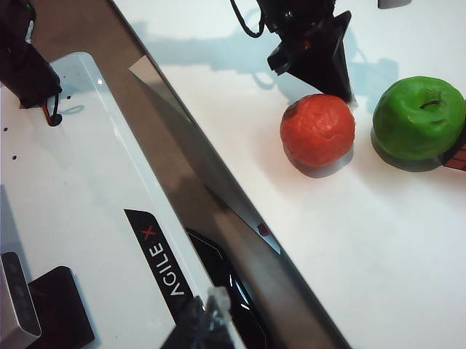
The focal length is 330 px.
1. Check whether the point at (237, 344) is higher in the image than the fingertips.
no
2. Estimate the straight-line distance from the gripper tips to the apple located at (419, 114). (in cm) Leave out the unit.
28.0
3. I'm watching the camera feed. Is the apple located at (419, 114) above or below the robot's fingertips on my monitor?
above
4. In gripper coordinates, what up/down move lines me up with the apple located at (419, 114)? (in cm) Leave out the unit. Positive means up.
-2.9
